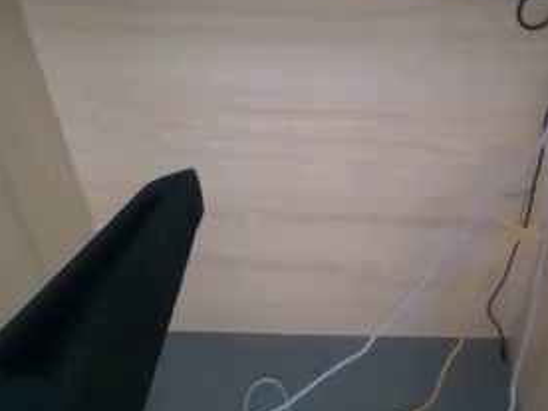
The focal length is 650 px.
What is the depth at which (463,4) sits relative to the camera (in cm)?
81.4

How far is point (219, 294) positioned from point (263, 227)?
0.199 meters

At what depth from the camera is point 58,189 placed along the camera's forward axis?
101.5cm

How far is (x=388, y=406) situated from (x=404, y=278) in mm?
232

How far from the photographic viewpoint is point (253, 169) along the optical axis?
3.392 feet

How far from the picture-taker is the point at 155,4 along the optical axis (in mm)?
869

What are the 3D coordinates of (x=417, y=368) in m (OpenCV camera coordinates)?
(0.269, 0.307, 1.213)

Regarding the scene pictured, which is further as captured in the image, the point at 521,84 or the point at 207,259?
the point at 207,259

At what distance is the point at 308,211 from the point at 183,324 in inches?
15.70

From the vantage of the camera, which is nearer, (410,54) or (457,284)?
(410,54)

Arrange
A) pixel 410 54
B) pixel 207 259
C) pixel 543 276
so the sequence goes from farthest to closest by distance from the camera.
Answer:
pixel 207 259, pixel 543 276, pixel 410 54

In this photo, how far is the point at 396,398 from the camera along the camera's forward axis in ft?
3.873

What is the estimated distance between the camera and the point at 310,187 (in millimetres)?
1045

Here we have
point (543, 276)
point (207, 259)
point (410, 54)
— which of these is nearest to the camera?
point (410, 54)

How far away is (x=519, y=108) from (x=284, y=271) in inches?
19.81

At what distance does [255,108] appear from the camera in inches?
37.60

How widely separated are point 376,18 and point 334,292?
1.793ft

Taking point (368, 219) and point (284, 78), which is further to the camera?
point (368, 219)

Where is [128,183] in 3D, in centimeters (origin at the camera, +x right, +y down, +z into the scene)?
(-21.4, -3.2, 107.6)

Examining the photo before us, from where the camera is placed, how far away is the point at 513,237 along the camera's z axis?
41.18 inches

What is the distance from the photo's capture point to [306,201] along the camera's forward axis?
1066 mm

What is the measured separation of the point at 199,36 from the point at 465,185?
0.446m

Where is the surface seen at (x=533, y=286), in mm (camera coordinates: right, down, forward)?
(435, 139, 1060)
